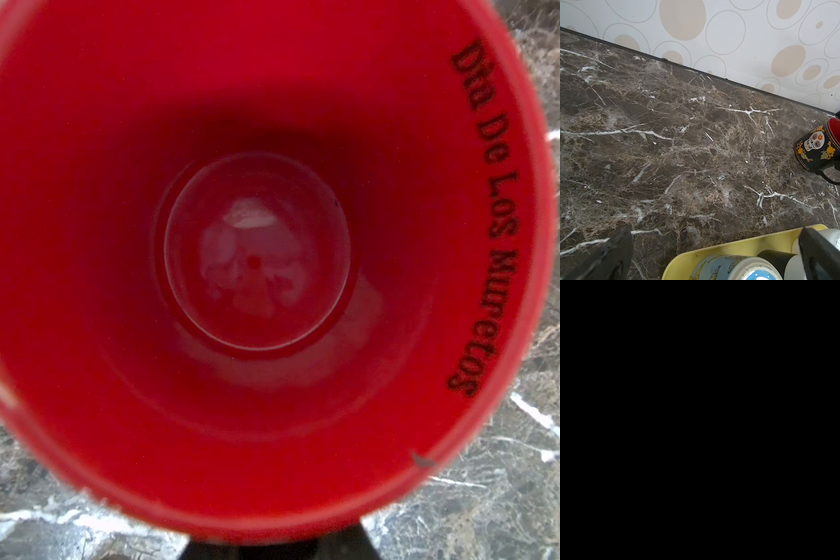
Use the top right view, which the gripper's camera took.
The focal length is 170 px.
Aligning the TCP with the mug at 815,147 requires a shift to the right.
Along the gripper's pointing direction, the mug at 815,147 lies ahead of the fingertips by 13 in.
